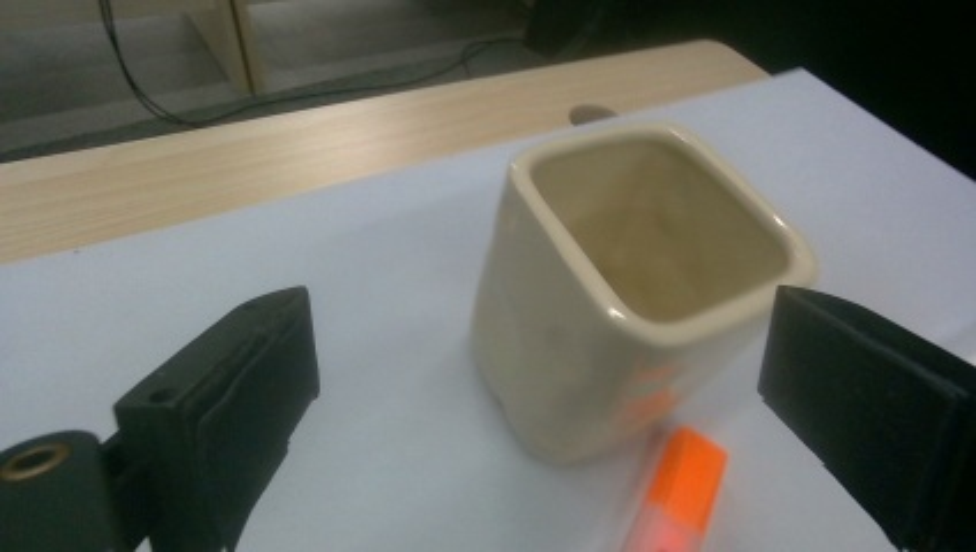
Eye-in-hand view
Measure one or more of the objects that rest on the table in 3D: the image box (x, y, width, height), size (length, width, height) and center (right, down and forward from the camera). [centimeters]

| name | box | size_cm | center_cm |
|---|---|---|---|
| beige ceramic cup | [472, 124, 345, 338] | [8.2, 8.1, 10.7] | [4.3, 1.4, 19.1] |

